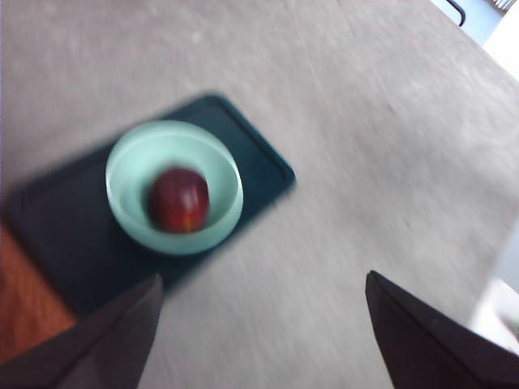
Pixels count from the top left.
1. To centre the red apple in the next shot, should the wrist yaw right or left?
left
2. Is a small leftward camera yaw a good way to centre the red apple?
yes
